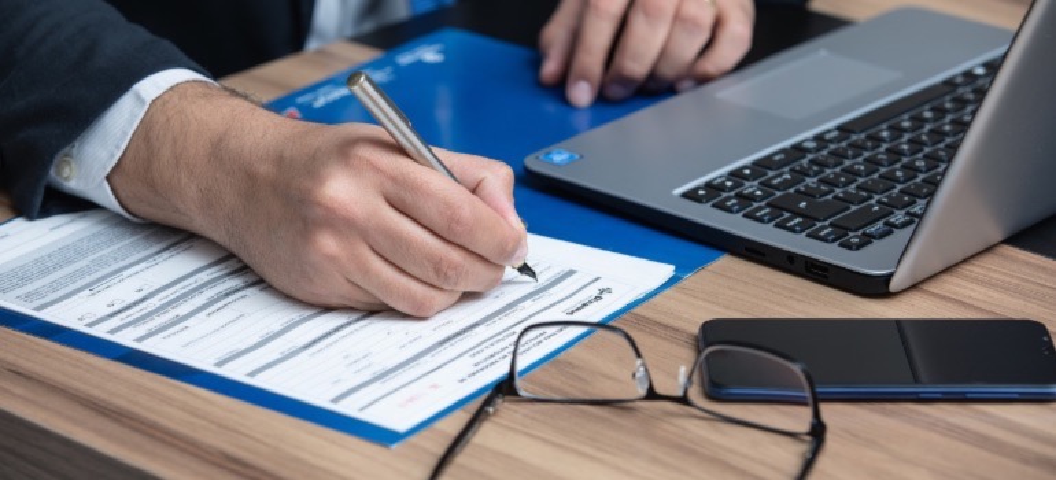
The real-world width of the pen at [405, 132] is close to 0.9 centimeters.
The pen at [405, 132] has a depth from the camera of 98.1 centimeters.
